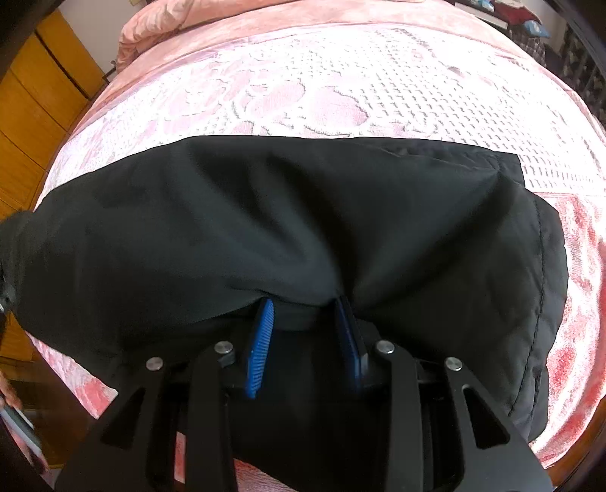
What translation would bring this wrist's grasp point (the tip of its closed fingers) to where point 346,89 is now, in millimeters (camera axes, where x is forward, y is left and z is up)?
(50, -38, 186)

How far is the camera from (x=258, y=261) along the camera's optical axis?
0.106 metres

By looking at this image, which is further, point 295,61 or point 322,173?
point 295,61

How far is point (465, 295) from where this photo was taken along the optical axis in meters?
0.098

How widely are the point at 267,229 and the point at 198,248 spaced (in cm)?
3.5

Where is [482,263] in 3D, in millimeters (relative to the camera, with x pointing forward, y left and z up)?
(100, -97, -8)

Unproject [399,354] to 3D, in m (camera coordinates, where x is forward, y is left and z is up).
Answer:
(0.069, -0.032, -0.036)

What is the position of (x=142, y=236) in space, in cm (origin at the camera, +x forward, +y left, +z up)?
(9.9, 8.3, 0.6)

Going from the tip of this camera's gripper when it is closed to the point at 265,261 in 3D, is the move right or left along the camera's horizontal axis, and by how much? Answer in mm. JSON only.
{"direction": "left", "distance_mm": 19}

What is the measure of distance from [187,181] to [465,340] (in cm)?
16.6

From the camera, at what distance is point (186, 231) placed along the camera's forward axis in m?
0.101

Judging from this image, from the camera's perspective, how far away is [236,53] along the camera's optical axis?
0.834ft

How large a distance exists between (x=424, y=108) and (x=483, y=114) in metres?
0.066

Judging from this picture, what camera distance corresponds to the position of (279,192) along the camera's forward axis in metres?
0.108

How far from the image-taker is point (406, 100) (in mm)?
162

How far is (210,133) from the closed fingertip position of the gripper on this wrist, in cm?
18.5

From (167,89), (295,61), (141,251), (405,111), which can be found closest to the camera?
(141,251)

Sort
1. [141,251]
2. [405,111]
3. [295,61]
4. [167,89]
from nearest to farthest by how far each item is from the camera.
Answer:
1. [141,251]
2. [405,111]
3. [295,61]
4. [167,89]

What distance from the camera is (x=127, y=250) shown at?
9.8cm

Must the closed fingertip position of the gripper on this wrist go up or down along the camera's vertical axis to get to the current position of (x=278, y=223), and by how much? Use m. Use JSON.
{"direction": "up", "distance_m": 0.048}

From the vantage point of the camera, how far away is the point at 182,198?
0.104 meters

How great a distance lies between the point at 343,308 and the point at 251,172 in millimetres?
78

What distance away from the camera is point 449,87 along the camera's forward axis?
6.32 inches

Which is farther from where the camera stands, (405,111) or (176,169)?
(405,111)

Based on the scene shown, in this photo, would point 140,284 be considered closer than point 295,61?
Yes

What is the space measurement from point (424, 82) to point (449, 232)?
0.177 meters

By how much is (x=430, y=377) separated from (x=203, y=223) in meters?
0.112
